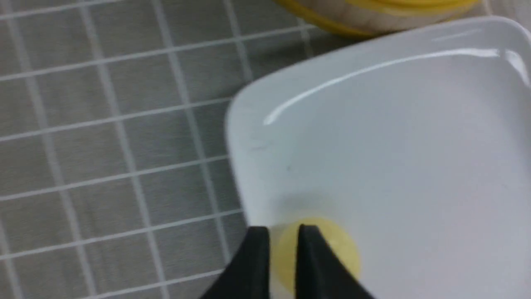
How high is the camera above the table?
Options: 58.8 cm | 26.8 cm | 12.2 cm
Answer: 26.8 cm
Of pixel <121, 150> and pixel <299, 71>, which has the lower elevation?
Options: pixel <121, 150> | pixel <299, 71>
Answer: pixel <121, 150>
